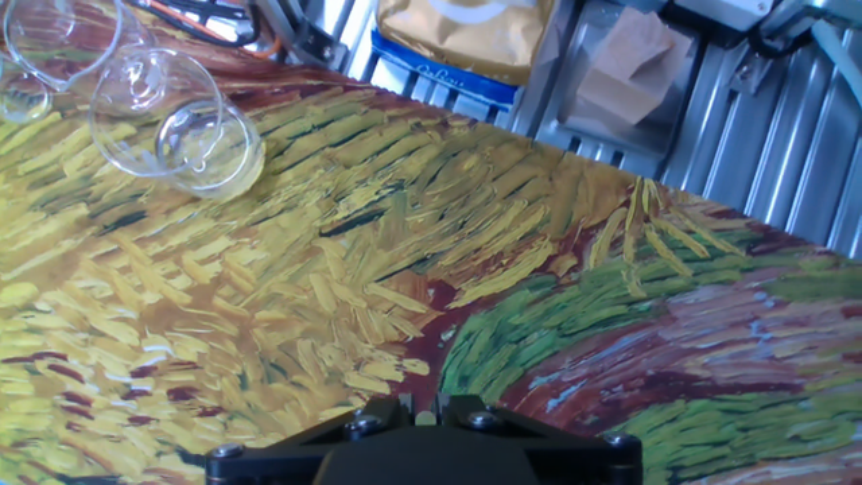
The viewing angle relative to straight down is 6°.
